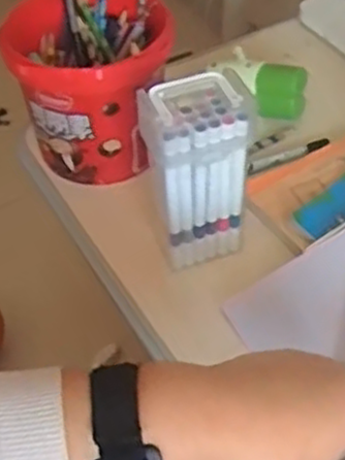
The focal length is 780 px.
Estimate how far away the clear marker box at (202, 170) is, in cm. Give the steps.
Endpoints: (183, 77), (227, 254)
Physical size ≈ 13.4 cm
Apparent size = sqrt((227 - 183)^2 + (254 - 77)^2) = 182 px
Distance = focal length * physical size / apparent size = 780 * 13.4 / 182 = 57.4 cm
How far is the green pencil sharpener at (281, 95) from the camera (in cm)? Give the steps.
Endpoints: (281, 64), (281, 119)
Physical size ≈ 4.9 cm
Apparent size = 119 - 64 = 55 px
Distance = focal length * physical size / apparent size = 780 * 4.9 / 55 = 69.5 cm
